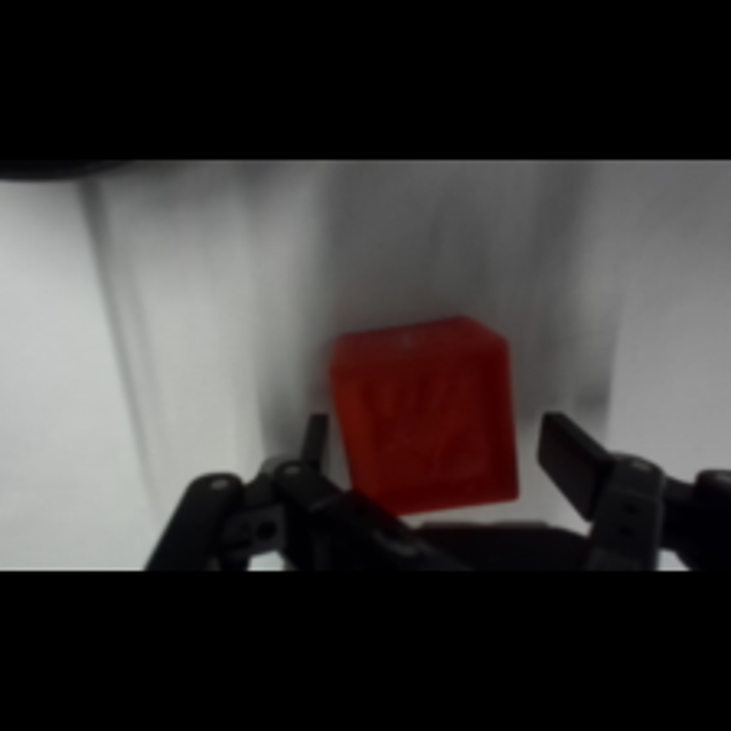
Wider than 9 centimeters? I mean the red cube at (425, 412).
No.
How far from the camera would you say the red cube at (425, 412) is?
13.4 centimeters.
